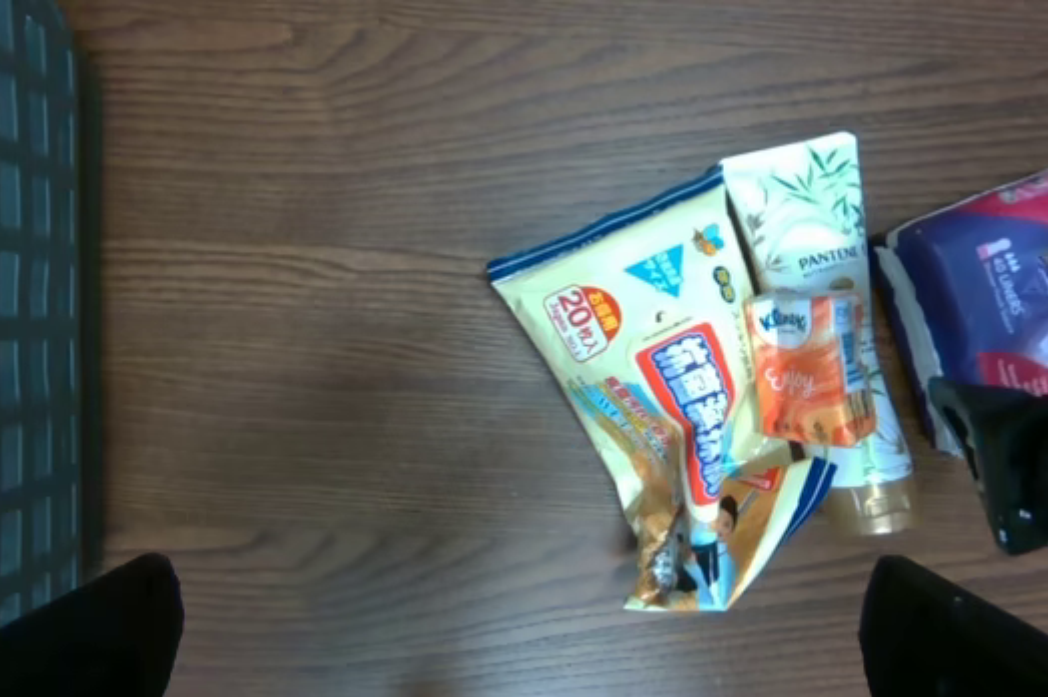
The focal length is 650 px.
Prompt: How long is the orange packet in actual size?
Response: 7.4 cm

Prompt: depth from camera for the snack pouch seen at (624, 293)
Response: 33.2 cm

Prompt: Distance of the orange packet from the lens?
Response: 31.2 cm

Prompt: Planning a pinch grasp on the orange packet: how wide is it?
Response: 5.1 cm

